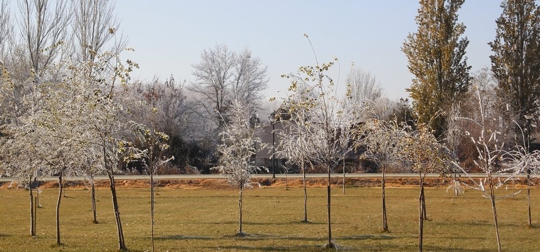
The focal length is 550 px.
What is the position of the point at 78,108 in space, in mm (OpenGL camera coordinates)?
(-4933, 460, -14180)

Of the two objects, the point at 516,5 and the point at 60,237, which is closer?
the point at 60,237

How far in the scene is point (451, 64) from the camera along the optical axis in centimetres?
4666

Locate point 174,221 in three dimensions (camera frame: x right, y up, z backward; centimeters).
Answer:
(-380, -382, -2197)

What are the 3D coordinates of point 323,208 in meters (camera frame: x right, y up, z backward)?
(2.55, -3.94, -26.17)

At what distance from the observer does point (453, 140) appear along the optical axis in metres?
35.3

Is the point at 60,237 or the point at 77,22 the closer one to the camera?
the point at 60,237

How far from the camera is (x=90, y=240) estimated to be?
17.0 metres

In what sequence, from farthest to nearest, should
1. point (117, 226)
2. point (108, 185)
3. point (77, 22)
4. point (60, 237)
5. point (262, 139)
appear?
point (262, 139), point (77, 22), point (108, 185), point (60, 237), point (117, 226)

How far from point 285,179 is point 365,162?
599 inches

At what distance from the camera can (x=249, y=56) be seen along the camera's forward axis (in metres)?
67.2

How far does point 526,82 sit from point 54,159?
4153cm

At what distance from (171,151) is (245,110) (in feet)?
27.6

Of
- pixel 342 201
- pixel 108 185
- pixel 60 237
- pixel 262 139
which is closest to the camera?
pixel 60 237

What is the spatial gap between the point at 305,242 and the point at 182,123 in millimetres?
43937

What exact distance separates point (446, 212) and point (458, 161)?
23.8ft

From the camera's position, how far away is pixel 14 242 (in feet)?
54.9

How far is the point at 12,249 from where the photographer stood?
1542cm

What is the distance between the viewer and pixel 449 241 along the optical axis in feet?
54.4

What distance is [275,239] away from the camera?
17.3 metres

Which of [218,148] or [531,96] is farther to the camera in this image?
[531,96]

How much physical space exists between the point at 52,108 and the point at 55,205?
1648 cm

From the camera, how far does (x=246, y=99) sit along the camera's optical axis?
64.9 metres
